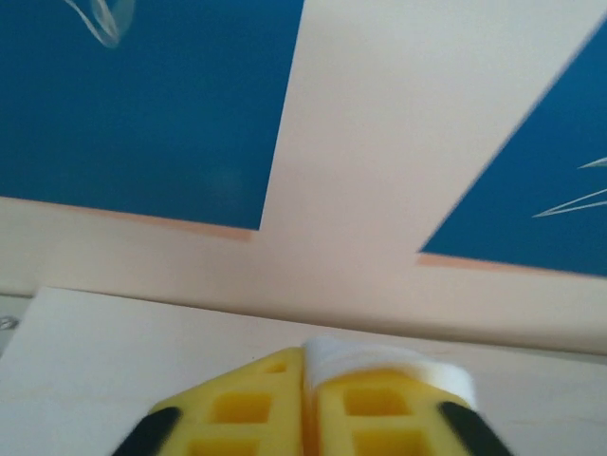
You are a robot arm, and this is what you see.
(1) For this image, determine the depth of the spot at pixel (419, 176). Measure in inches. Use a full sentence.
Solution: The picture puts the spot at pixel (419, 176) at a depth of 8.7 inches.
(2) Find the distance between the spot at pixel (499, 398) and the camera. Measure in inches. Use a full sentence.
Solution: Measured from the camera, the spot at pixel (499, 398) is 14.3 inches away.
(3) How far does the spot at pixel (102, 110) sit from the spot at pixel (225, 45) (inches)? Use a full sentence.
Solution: The real-world distance between the spot at pixel (225, 45) and the spot at pixel (102, 110) is approximately 3.0 inches.
